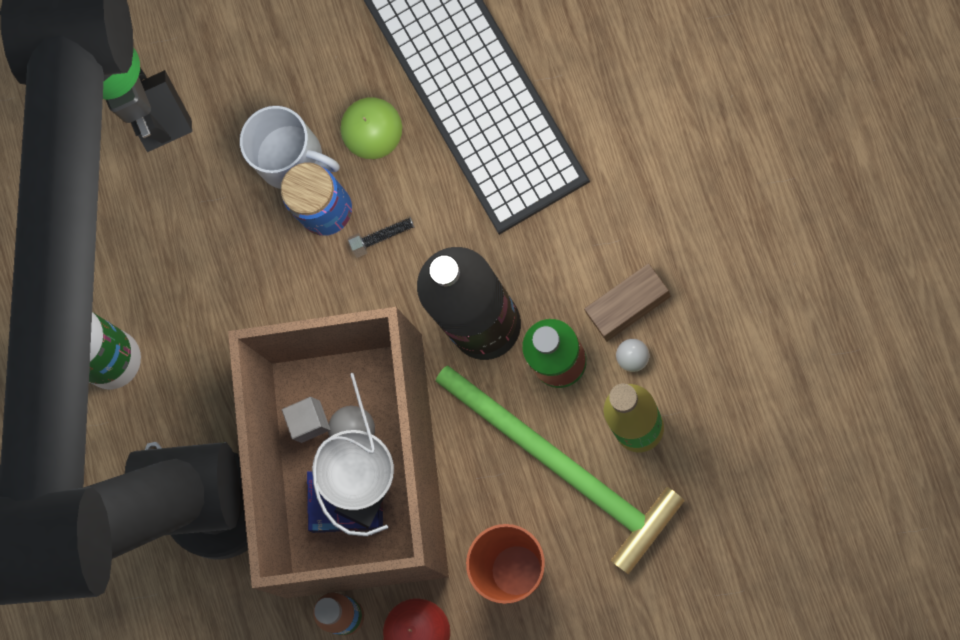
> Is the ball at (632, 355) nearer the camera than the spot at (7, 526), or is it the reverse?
the spot at (7, 526)
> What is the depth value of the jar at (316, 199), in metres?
2.61 metres, roughly.
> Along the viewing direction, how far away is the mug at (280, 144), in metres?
I'd estimate 2.74 metres.
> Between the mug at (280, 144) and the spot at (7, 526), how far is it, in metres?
Looks like 0.90 metres.
